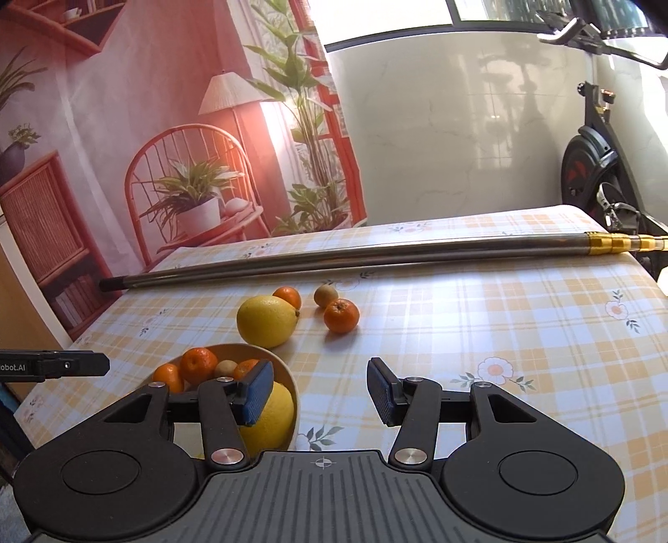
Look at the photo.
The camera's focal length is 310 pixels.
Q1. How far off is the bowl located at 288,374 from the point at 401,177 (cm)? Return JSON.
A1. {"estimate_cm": 131.6}

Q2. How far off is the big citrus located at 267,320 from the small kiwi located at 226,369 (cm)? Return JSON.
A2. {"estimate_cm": 6.3}

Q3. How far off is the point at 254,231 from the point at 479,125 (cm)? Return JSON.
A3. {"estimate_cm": 107.8}

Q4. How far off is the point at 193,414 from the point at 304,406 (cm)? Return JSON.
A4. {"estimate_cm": 17.8}

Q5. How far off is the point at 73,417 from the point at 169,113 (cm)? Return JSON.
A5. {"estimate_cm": 80.2}

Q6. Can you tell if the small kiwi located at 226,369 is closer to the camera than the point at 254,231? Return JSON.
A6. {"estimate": true}

